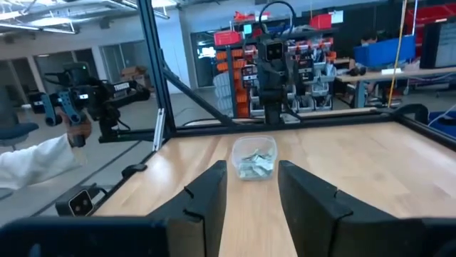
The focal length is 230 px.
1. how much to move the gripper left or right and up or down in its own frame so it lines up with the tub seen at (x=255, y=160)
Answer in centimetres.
right 4.4 centimeters; down 17.6 centimeters
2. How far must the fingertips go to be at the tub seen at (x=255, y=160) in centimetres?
38.3 centimeters
